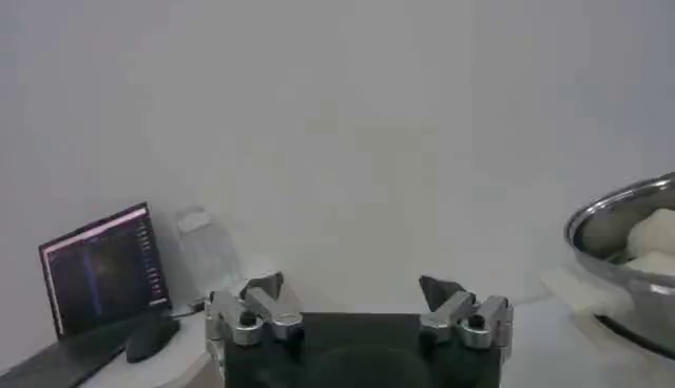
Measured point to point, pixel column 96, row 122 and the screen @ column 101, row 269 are 14.2in apart.
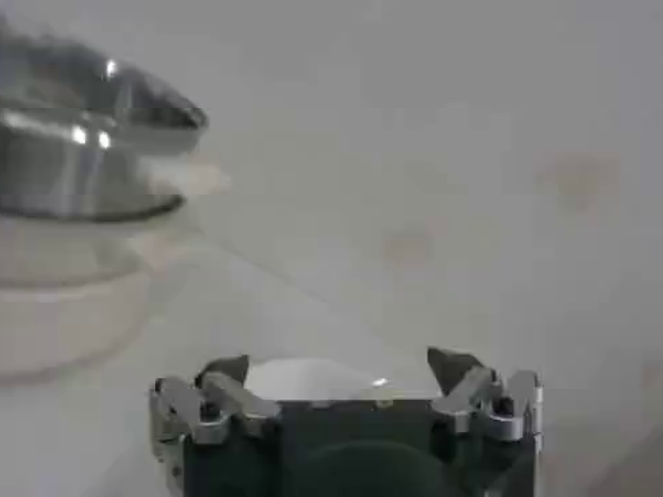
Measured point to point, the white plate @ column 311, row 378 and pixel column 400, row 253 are 9.1in apart.
